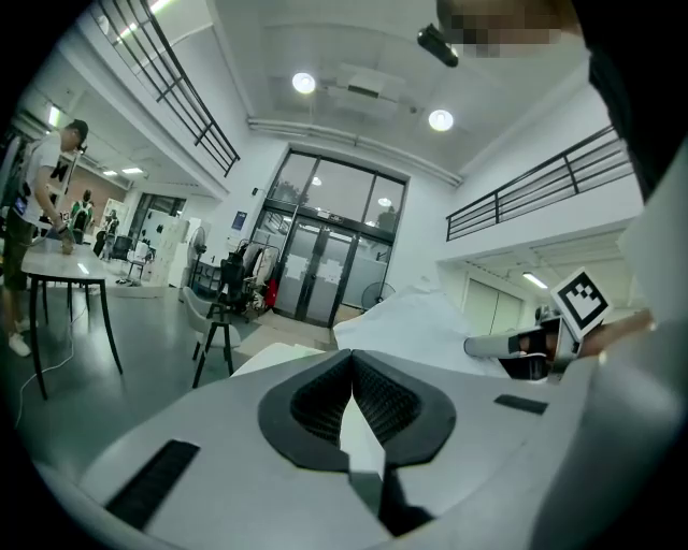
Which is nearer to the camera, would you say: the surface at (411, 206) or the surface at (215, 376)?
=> the surface at (215, 376)
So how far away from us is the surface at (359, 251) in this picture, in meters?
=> 4.10 metres
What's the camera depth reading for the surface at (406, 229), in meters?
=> 3.93 metres
